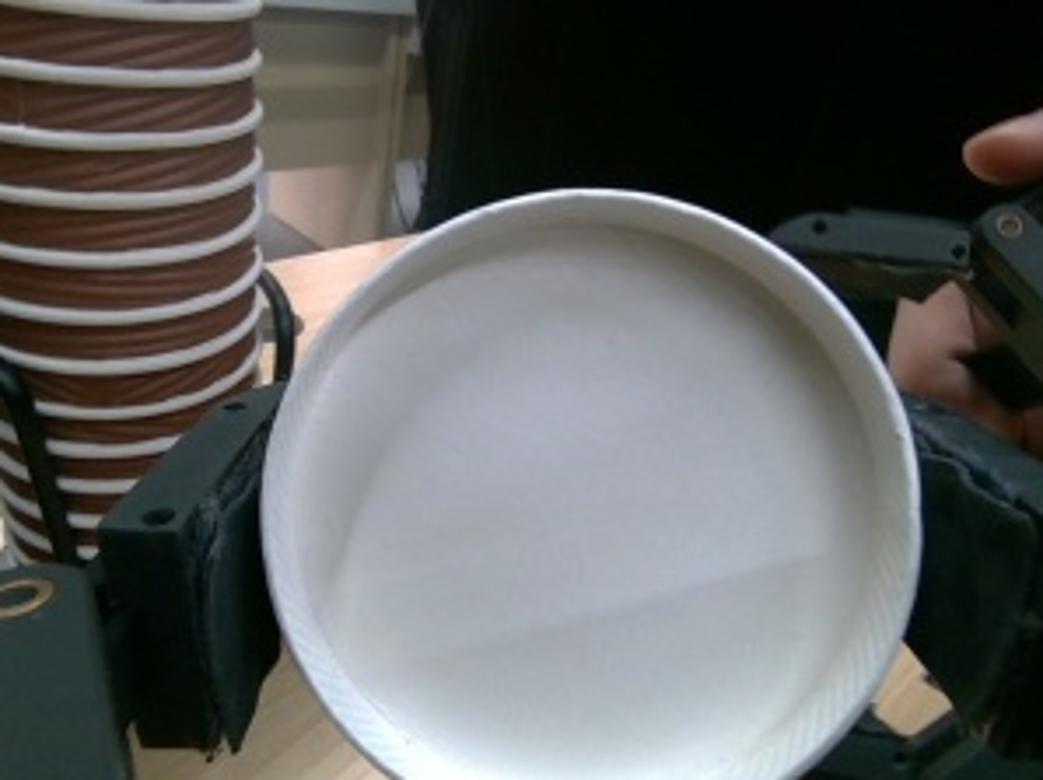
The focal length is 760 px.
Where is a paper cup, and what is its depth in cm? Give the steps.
Position in the image: (593, 529)
Opposite edges: (264, 512), (915, 512)
Span in the image = 915 - 264 = 651 px
Real span ~ 6.8 cm
Depth = focal length * real span / span in the image = 760 * 6.8 / 651 = 7.9 cm
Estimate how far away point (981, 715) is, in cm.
7.8
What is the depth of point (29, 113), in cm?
16.9
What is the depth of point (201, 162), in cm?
19.4
